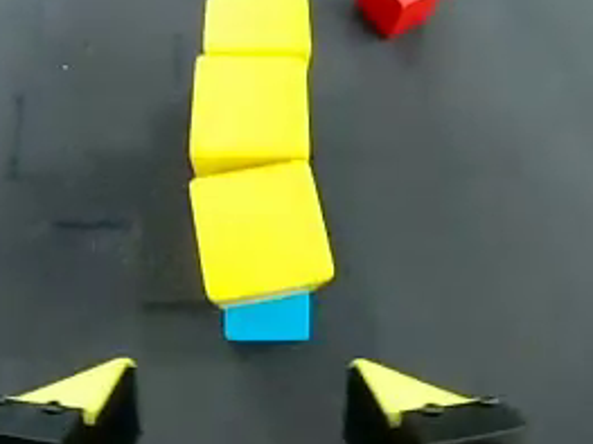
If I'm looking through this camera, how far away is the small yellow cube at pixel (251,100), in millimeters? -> 126 mm.
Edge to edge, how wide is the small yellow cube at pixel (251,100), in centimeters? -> 3.1 cm.
